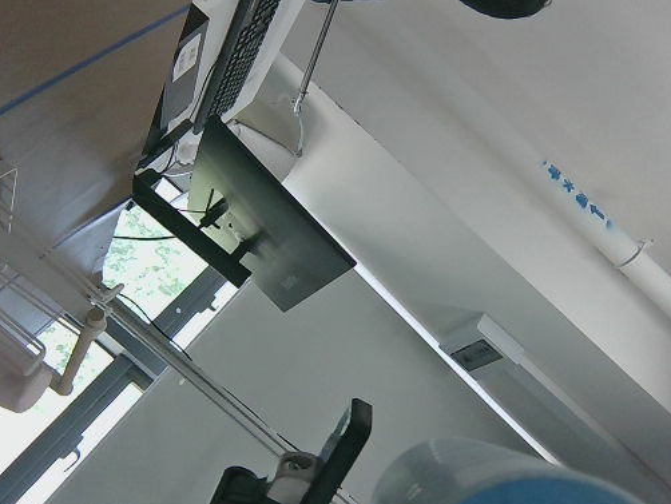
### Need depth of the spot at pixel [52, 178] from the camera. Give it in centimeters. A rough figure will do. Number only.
71

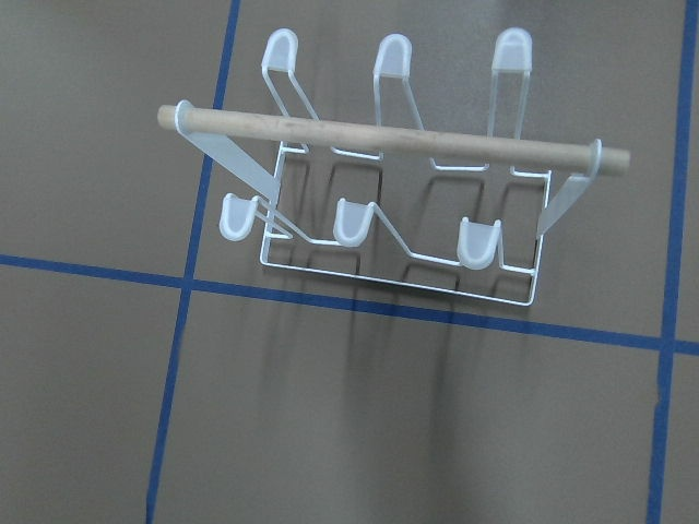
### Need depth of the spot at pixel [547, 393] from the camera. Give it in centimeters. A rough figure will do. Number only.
39

